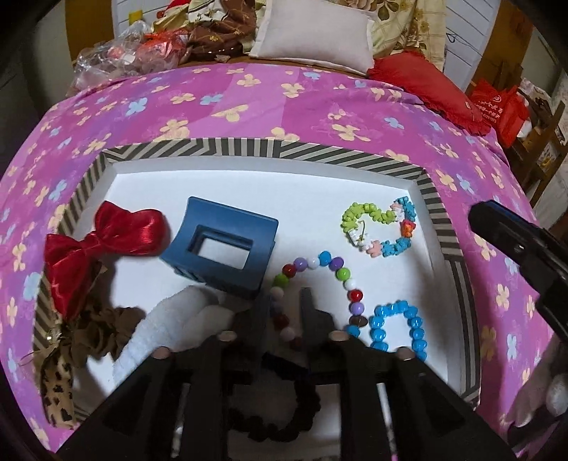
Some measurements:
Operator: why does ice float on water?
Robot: Ice is less dense than liquid water because water expands when it freezes.
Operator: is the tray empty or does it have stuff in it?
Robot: It has stuff in it.
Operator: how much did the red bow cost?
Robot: Can't tell the price of the bow from a photo.
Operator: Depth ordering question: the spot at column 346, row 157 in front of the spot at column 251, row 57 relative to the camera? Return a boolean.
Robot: True
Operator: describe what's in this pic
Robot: A white tray with a striped rim sits on a purple floral cloth, holding a red bow, a blue block with a hole through it, beaded bracelets and other small items, with dark gripper parts in front and cushions and bags behind.
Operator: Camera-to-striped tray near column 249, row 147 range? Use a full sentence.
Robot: In camera coordinates, the striped tray near column 249, row 147 has a depth of 0.172 m.
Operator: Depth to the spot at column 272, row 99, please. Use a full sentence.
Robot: The camera is separated from the spot at column 272, row 99 by 0.253 m.
